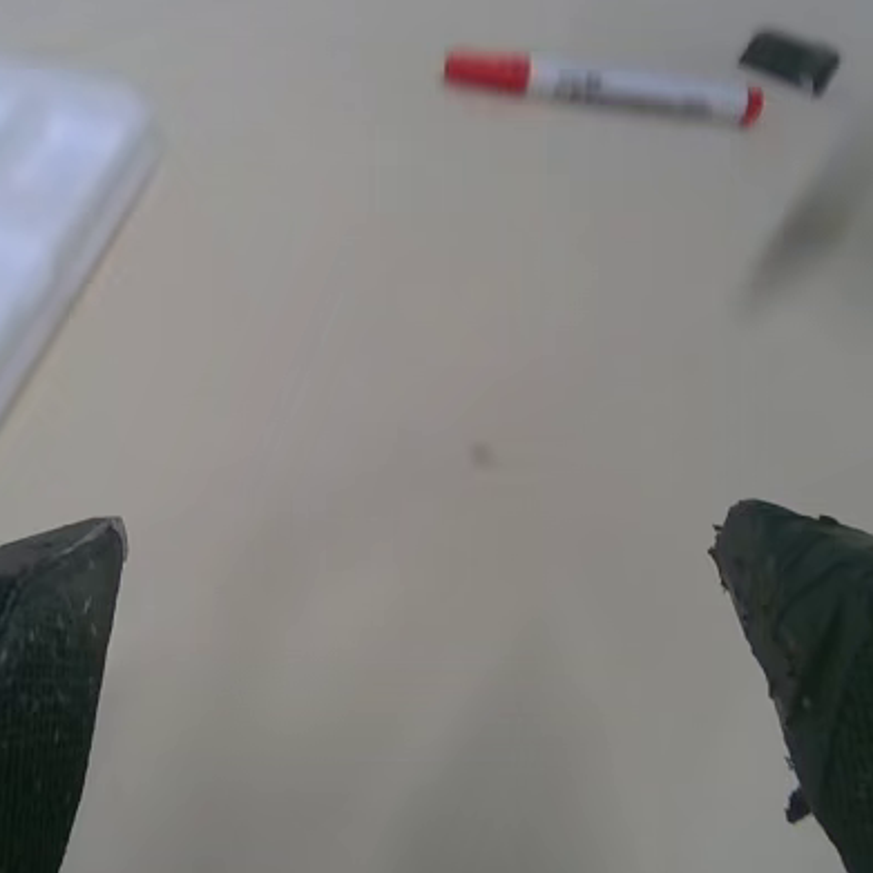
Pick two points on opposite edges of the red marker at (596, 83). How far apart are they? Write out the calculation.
Real span ≈ 12.6 cm
Edge pixels: (448, 63), (762, 107)
Span in the image = √((762 - 448)² + (107 - 63)²) = 317 px
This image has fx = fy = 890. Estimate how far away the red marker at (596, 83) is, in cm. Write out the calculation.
Distance from the camera = focal length · real span / span in the image = 890 · 12.6 / 317 = 35.4 cm
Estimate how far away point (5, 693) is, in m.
0.068
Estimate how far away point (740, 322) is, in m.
0.263
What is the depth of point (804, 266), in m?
0.289
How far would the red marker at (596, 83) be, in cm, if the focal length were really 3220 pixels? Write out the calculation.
Distance from the camera = focal length · real span / span in the image = 3220 · 12.6 / 317 = 128.0 cm
